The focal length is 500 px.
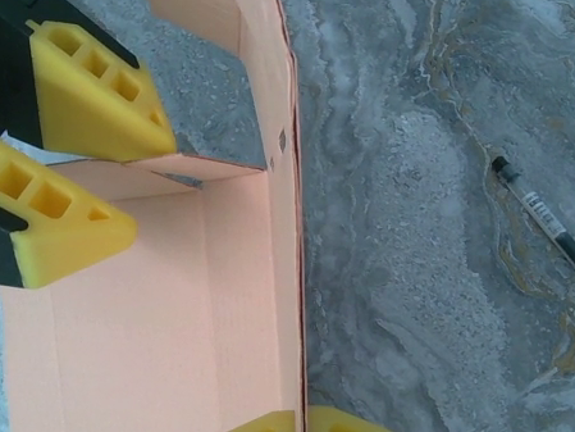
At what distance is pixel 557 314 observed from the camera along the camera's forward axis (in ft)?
0.804

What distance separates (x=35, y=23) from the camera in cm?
17.7

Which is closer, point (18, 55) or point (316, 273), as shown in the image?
point (18, 55)

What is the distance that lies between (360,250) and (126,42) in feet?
0.773

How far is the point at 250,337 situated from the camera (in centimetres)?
21.3

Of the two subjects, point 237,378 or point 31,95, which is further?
point 237,378

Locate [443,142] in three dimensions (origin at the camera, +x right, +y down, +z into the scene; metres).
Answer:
(0.090, -0.042, 0.290)

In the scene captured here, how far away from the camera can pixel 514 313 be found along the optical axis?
0.250 m

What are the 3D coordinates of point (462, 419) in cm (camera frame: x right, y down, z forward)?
(8.7, 10.1, 24.0)

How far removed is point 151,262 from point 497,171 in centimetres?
18.8

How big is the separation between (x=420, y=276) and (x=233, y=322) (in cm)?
10.9

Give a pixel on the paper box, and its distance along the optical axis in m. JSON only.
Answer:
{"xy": [155, 336], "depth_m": 0.235}

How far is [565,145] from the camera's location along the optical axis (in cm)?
27.2

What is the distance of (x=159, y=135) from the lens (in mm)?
192

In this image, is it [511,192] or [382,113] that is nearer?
[511,192]

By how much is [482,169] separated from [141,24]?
10.36 inches

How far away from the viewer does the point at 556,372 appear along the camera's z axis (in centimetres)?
23.7

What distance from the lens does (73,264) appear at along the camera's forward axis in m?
0.166
